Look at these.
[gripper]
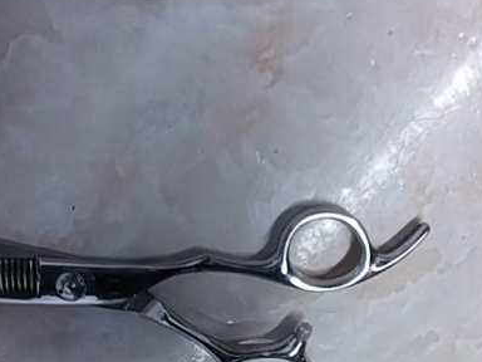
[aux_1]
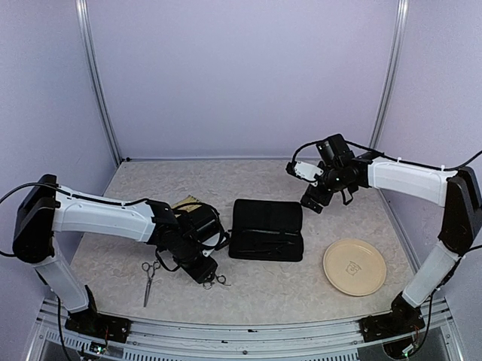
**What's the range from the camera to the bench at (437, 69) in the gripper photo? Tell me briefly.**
4.4 inches, roughly.

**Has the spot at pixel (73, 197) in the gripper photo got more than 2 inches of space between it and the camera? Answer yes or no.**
Yes

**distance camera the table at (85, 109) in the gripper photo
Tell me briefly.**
4.2 inches, roughly.

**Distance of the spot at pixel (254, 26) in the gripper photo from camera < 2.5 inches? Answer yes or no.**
No

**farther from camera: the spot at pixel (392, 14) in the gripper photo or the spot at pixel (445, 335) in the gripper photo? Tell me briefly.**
The spot at pixel (445, 335) in the gripper photo is more distant.

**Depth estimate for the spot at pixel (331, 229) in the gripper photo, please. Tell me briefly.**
Close to 4.7 inches.

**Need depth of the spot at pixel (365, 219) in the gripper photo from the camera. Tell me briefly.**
Around 4.7 inches.

